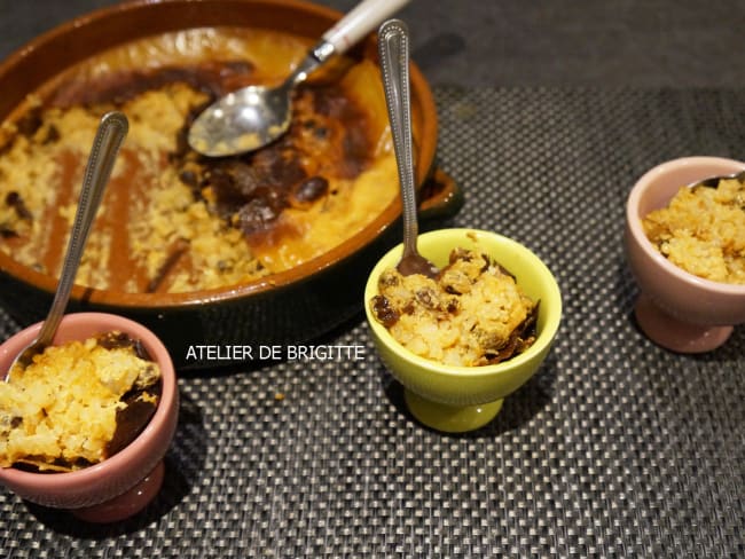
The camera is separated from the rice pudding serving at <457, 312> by 18.7 in.
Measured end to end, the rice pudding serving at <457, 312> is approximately 2.7 in.
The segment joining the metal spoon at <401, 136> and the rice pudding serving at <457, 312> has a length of 3.1 in.
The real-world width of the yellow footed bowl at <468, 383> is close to 3.3 in.
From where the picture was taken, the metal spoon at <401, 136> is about 19.0 in away.
